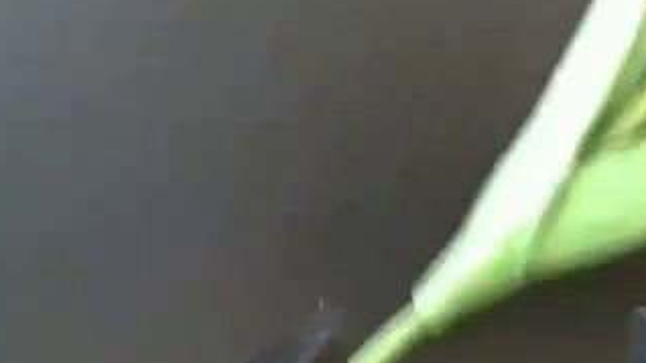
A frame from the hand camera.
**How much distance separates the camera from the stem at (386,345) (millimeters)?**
142

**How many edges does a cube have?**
A cube has twelve edges.

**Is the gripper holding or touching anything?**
It isn't clear, because only small dark shapes show at the bottom edge and no grip can be made out.

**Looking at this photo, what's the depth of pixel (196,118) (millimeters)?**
152

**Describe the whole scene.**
A blurry green object, which looks like part of a plant, comes in from the right and narrows to a thin stem near the bottom. Behind it is a plain, dark surface. A few dark shapes show along the bottom edge.

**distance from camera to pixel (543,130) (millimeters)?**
126

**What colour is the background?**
The background is a dark greyish brown.

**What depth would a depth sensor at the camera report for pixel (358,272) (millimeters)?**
144

